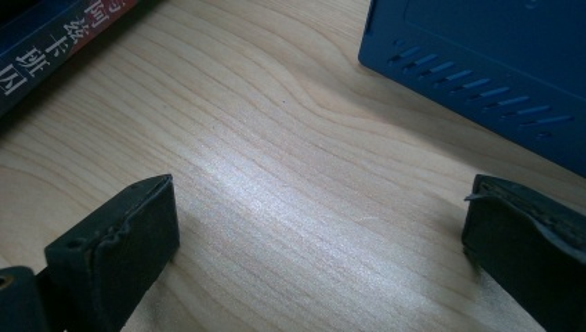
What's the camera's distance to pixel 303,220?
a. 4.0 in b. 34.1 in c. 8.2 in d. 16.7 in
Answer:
a
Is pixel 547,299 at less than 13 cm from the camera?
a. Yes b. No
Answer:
a
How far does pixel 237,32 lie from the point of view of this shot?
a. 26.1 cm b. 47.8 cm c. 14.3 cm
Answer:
c
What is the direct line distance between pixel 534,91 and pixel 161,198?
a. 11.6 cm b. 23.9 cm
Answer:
a
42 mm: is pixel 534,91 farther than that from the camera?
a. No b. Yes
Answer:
b
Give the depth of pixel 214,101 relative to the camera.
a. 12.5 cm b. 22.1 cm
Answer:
a
